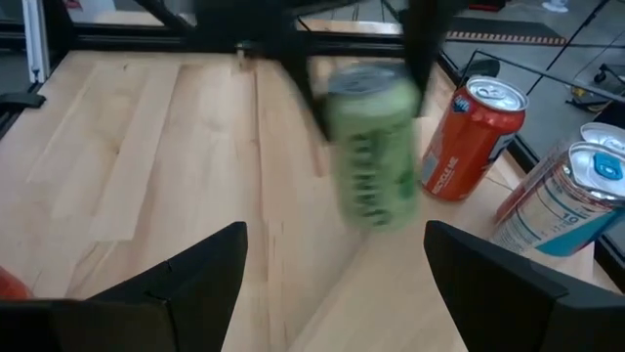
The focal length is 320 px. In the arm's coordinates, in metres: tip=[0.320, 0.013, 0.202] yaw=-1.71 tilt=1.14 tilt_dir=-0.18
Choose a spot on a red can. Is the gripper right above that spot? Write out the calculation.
Red can: at (469, 137)
Going straight down, the gripper lands: below the picture
Gap right in the picture: about 0.141 m
Gap up in the picture: about 0.167 m
Picture right, in the arm's axes = (cos(yaw), sin(yaw)) = (cos(-1.71), sin(-1.71)) = (-0.139, -0.990)
Picture up, in the arm's axes = (-sin(yaw), cos(yaw)) = (0.990, -0.139)
Move = gap right * picture right + gap up * picture up = 0.141 * (-0.139, -0.990) + 0.167 * (0.990, -0.139) = (0.146, -0.163) m
Goal = tip + move = (0.320, 0.013) + (0.146, -0.163) = (0.466, -0.150) m
Length of the move = sqrt(0.146^2 + (-0.163)^2) = 0.219 m
Lined up (within 0.02 m)? 0.219 >= 0.02, so no
